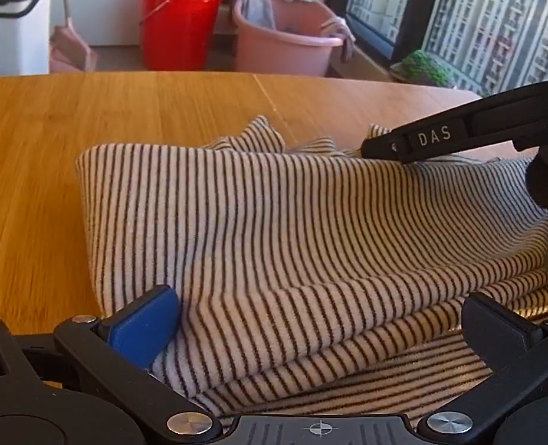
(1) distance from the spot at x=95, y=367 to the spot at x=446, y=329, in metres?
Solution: About 0.126 m apart.
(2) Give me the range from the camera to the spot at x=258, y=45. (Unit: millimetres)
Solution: Its depth is about 1367 mm.
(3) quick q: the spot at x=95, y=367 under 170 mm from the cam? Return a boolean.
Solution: True
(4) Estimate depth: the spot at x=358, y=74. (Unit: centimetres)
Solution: 151.2 cm.
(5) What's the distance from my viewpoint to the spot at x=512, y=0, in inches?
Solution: The camera is 36.2 in from the spot at x=512, y=0.
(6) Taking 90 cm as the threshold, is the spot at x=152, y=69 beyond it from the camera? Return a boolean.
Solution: True
